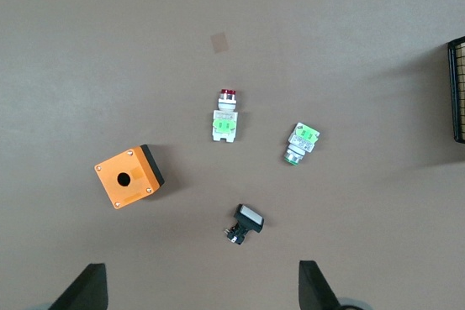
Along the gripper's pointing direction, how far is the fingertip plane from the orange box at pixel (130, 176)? 34.1 centimeters
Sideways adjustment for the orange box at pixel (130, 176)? left 13.7 centimeters
